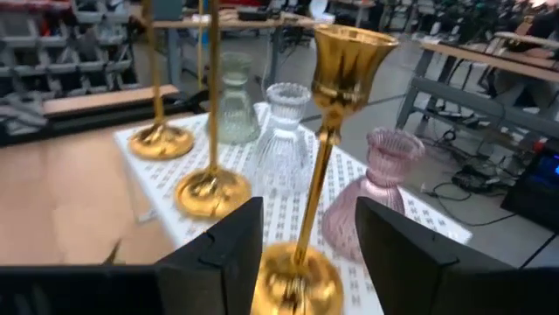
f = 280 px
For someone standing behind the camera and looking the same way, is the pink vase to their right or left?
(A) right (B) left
(A) right
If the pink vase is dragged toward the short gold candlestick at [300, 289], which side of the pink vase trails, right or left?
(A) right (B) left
(A) right
